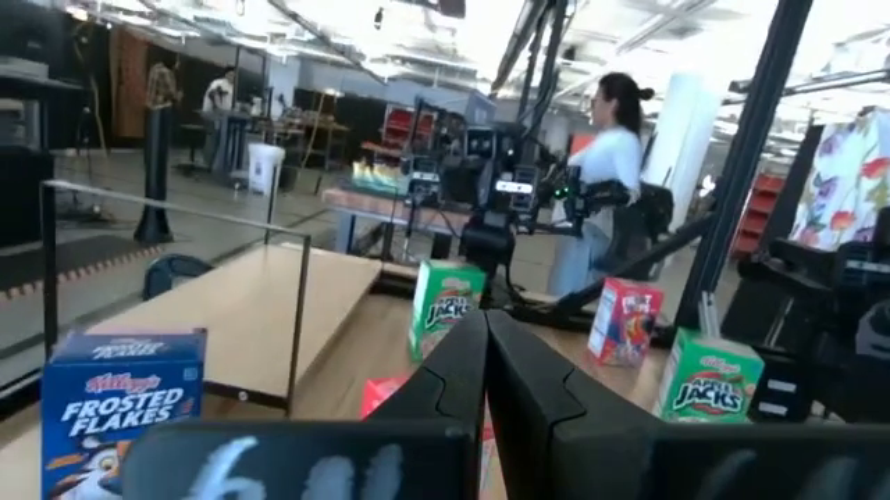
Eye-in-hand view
### Do you know how far the fingertips are from the blue cereal box at pixel (121, 379)? A rough figure will do.
23cm

### how much further forward from the jaw tips to the green cereal box at pixel (715, 367)
A rough figure will do.
28cm

### Gripper needs to go left or right to reach the green cereal box at pixel (715, 367)?
right

### wrist camera: gripper needs up or down to point at the green cereal box at pixel (715, 367)?
down

